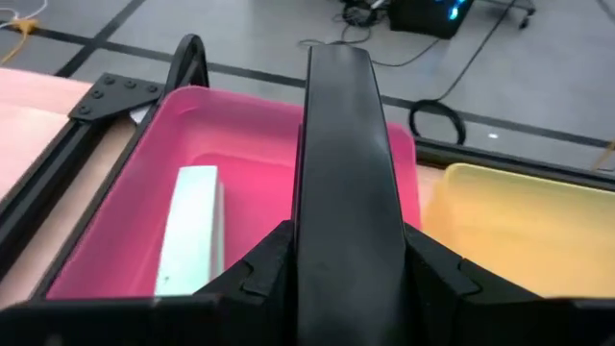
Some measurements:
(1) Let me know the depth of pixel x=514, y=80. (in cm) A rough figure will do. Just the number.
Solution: 197
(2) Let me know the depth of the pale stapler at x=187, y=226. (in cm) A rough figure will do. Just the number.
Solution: 19
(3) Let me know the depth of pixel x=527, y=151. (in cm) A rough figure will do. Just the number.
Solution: 160
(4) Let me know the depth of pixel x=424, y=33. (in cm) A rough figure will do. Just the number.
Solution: 214
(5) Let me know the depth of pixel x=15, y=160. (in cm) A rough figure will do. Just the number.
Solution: 24
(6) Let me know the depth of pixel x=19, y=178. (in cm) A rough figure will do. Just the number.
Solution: 23
